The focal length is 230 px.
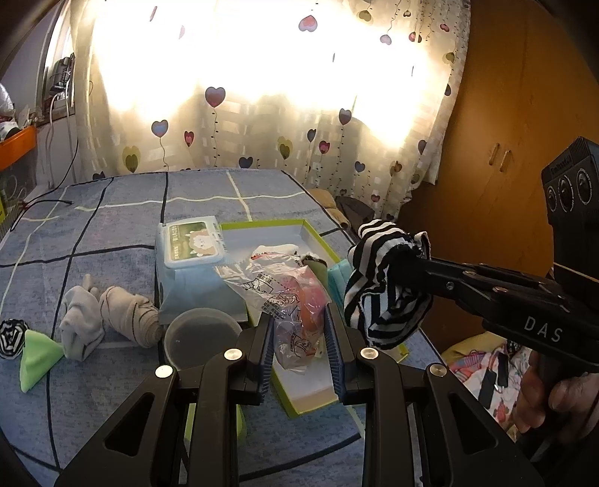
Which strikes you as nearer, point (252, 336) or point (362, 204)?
point (252, 336)

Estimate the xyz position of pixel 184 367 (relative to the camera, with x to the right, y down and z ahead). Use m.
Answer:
(-0.088, 0.090, 0.147)

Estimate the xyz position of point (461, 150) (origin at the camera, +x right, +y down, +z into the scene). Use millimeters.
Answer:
(675, -416, 707)

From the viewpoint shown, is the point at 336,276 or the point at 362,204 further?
the point at 362,204

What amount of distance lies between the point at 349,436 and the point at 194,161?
2.324 feet

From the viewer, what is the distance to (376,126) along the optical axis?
762 millimetres

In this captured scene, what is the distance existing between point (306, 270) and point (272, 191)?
1.447 feet

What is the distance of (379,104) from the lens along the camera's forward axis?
70.2cm

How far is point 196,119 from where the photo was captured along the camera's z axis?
0.536 metres

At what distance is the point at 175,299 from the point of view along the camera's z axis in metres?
0.197

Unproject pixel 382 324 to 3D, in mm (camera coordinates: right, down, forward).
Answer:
(51, 44, 127)

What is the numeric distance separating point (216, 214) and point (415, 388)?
1.358 ft

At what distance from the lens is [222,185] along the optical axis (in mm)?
509

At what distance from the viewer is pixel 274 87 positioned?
0.549m

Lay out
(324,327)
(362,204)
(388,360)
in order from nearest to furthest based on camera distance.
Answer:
(388,360) < (324,327) < (362,204)

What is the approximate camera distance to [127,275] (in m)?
0.252

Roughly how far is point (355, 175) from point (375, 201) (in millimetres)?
148

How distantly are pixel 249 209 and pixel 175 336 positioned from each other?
0.323 metres

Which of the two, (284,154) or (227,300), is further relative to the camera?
(284,154)

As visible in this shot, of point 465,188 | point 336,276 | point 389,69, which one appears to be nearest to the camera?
point 336,276

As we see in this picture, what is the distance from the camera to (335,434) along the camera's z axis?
0.168 m

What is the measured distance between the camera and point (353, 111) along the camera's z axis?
2.416 feet

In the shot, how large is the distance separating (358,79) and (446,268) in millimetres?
841
